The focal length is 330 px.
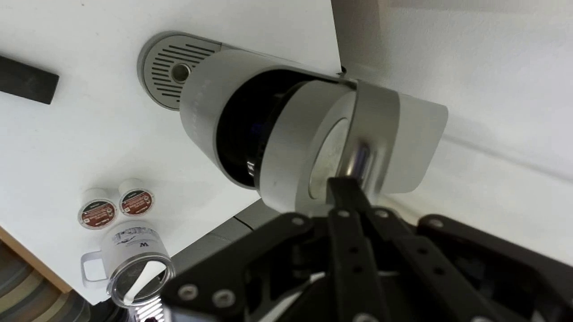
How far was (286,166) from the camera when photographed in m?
0.214

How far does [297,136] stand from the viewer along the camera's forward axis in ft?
0.694

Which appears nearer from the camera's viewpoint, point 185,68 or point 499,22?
point 185,68

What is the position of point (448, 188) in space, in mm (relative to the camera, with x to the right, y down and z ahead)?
(435, 68, 882)

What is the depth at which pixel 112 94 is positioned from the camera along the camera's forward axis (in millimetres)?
452

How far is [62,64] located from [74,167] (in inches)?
5.57

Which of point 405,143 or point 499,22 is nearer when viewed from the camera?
point 405,143

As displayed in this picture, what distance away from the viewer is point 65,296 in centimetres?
58.9

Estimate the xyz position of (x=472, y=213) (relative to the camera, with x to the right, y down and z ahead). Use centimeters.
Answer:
(48.8, 13.1, 86.2)

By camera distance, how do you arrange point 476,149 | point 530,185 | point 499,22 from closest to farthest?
point 499,22, point 530,185, point 476,149

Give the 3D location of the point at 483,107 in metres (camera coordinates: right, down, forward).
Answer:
(0.410, -0.116, 0.686)

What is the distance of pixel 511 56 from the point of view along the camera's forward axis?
1.940 feet

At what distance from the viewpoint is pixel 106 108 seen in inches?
17.87

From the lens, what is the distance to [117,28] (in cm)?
42.4

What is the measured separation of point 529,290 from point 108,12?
1.597 feet

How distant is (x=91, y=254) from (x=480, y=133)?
781mm

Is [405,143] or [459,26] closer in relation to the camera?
[405,143]

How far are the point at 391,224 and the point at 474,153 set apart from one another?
755 millimetres

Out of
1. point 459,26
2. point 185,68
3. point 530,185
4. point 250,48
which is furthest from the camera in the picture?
point 530,185

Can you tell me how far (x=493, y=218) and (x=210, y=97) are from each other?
821 mm

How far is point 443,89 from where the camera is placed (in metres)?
0.740

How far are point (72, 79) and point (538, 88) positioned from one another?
741 millimetres

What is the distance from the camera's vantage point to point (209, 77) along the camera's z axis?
0.278 metres
